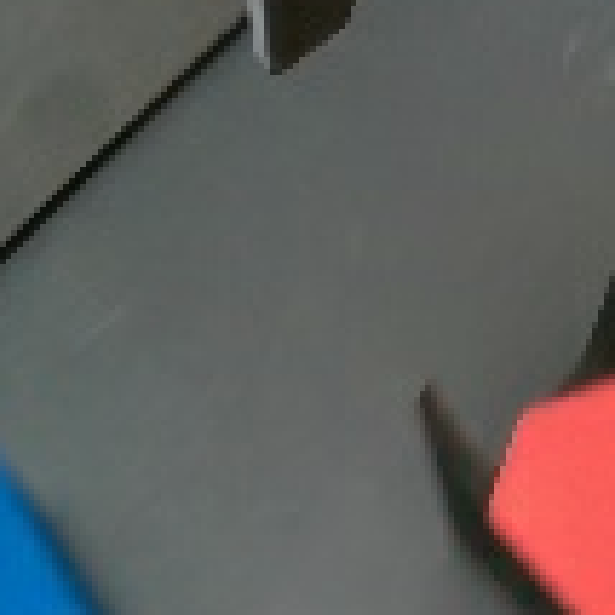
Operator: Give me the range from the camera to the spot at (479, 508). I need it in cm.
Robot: The spot at (479, 508) sits about 28.2 cm away.
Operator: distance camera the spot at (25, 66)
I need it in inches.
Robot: The spot at (25, 66) sits about 18.5 in away.
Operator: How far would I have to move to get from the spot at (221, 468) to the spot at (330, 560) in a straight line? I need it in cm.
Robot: I'd say 6.1 cm.
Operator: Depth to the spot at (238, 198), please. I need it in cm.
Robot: About 45.0 cm from the camera.
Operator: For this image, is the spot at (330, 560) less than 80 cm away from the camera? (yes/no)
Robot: Yes.
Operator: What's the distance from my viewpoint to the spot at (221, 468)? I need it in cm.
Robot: 38.0 cm.
